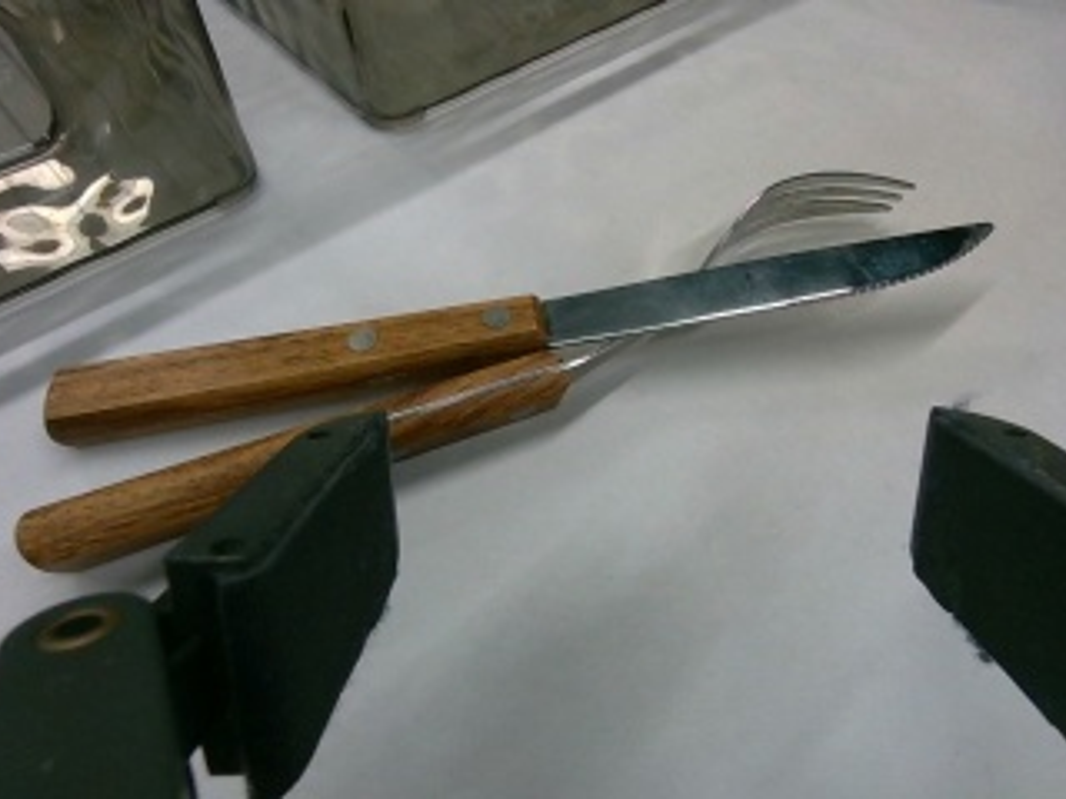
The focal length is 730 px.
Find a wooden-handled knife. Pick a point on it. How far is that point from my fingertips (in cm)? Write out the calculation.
Where the fingertips would meet: pixel (660, 448), depth ≈ 11.4 cm
Wooden-handled knife: pixel (478, 334), depth ≈ 14.9 cm
Ahead = object depth − fingertip depth = 14.9 − 11.4 = 3.5 cm
Right of the fingertips ≈ -3.4 cm
Down from the fingertips ≈ -2.1 cm
Straight-line distance = √(ahead² + right² + down²) = √(3.5² + (-3.4)² + (-2.1)²) = 5.3 cm
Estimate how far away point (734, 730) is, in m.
0.124
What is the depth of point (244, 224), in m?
0.181
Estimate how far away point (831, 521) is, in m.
0.147
